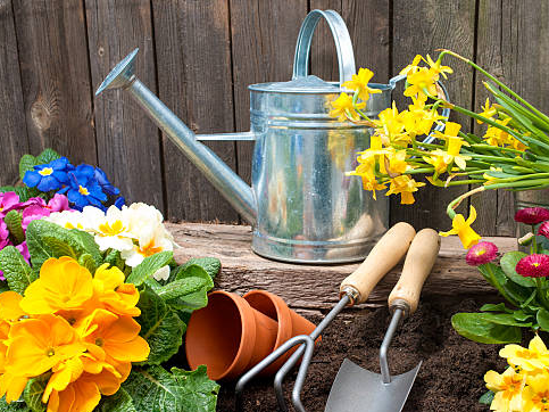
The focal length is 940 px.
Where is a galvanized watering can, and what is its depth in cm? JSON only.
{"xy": [291, 158], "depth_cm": 111.0}
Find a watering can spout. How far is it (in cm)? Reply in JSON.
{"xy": [184, 138], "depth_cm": 112.7}
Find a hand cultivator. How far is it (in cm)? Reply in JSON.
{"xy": [349, 297], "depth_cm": 103.0}
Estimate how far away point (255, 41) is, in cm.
123.8
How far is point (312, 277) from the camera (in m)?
1.117
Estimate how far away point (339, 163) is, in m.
1.111
